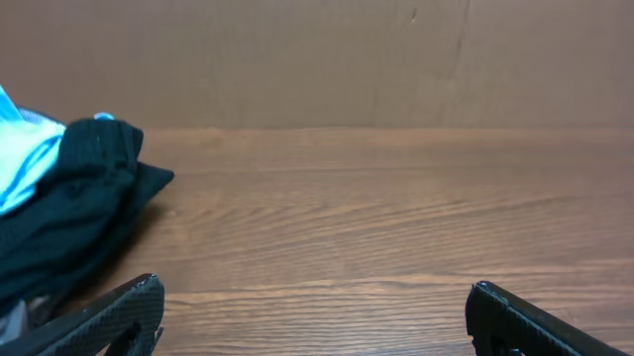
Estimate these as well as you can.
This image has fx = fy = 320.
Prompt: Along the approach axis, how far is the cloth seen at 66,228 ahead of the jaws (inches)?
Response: 4.9 inches

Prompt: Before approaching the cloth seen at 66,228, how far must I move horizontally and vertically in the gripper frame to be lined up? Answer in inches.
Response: 7.3 inches to the left, then 2.6 inches down

